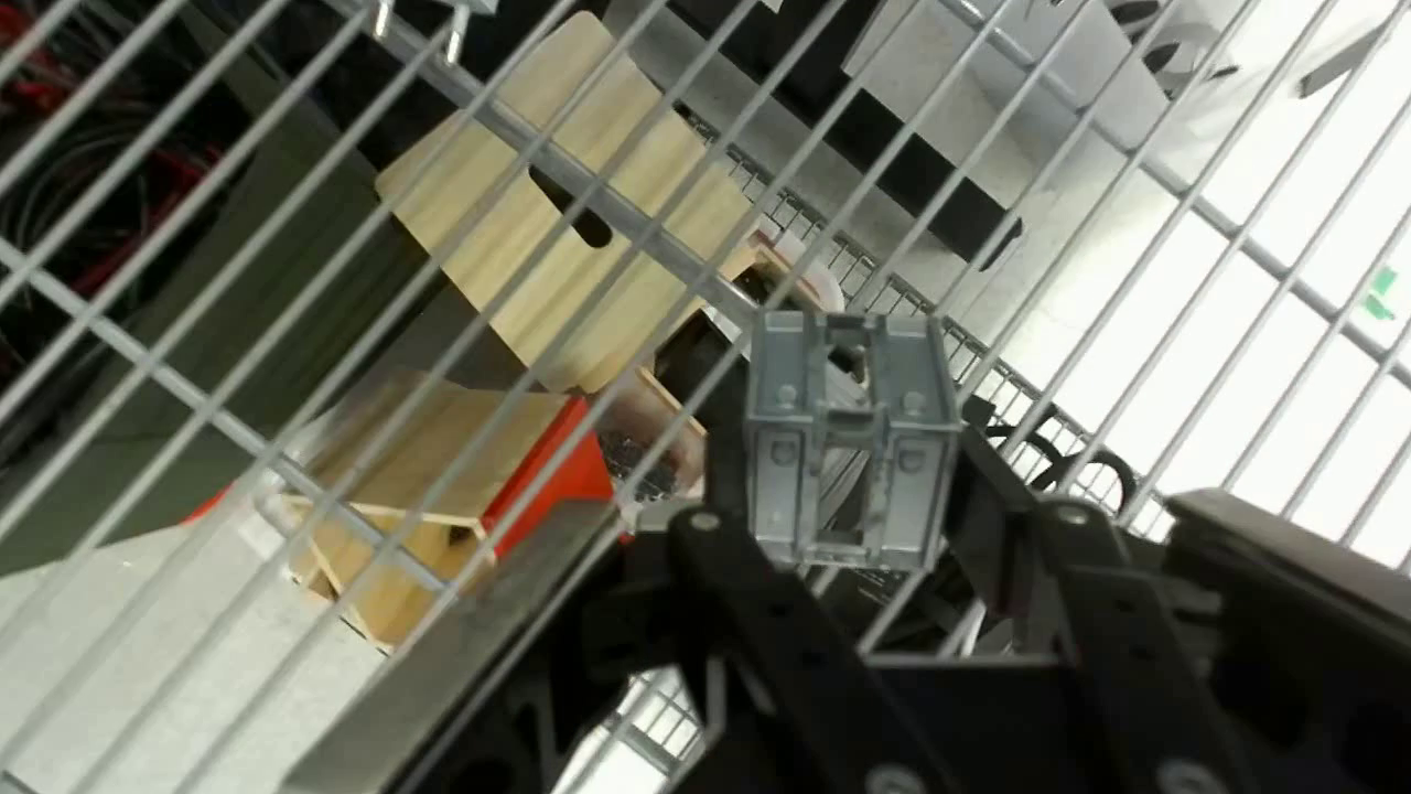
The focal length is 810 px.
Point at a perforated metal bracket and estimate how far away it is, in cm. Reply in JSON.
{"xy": [898, 422], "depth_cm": 16.6}
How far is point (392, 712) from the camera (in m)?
0.09
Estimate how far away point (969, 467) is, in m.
0.15
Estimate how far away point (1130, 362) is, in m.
1.07
